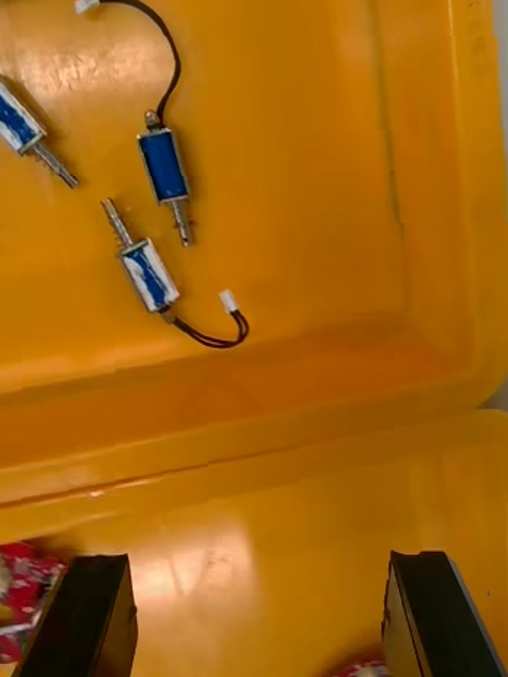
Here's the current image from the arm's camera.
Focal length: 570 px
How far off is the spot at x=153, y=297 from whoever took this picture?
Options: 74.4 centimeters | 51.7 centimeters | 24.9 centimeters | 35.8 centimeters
24.9 centimeters

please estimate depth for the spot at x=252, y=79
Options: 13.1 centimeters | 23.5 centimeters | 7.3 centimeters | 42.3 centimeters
23.5 centimeters

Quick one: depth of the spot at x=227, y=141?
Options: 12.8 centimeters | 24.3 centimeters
24.3 centimeters

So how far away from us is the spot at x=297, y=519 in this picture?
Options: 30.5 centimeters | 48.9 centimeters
30.5 centimeters

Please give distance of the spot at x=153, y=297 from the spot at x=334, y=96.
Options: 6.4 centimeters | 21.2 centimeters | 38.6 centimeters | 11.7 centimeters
11.7 centimeters

